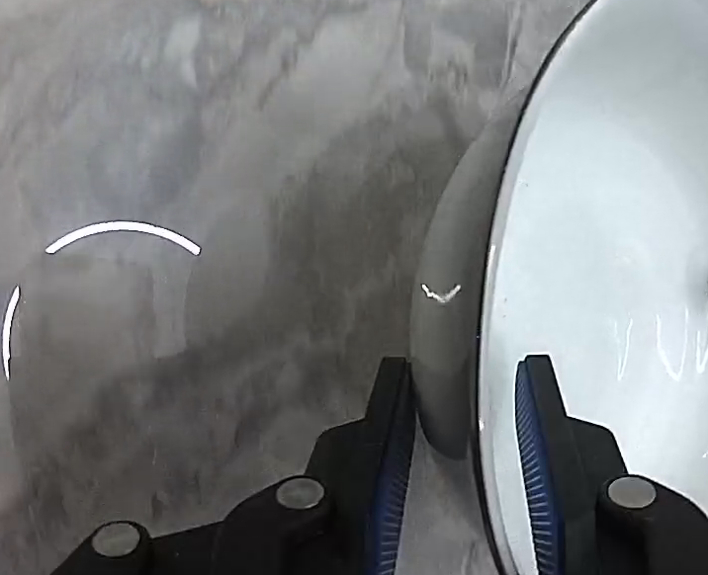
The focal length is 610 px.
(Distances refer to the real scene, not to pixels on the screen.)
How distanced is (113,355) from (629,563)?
177mm

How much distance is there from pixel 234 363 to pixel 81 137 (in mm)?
96

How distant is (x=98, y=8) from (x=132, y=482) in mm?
169

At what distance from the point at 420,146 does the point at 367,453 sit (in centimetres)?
18.0

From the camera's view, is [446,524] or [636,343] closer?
[636,343]

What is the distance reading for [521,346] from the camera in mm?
157

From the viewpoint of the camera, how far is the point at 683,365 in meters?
0.183

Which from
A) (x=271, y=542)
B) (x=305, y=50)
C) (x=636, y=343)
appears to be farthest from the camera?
(x=305, y=50)

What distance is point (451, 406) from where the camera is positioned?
117 mm

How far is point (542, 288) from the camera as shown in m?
0.160

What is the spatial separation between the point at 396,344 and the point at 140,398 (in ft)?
0.332

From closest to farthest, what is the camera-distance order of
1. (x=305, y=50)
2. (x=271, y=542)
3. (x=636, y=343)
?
1. (x=271, y=542)
2. (x=636, y=343)
3. (x=305, y=50)

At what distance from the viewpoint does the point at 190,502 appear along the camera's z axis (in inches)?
8.12

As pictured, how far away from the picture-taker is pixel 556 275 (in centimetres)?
16.2

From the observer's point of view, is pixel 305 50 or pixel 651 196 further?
pixel 305 50

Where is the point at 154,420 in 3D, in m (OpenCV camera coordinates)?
(-0.071, 0.047, 0.204)

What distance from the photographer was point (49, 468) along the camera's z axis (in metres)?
0.187

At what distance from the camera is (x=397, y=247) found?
0.802ft

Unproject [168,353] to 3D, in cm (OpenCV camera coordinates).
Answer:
(-6.5, 2.3, 20.7)

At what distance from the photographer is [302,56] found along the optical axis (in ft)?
0.755

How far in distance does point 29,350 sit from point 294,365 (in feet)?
0.318

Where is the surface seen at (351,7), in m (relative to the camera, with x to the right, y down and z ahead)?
(-0.004, -0.117, 0.240)
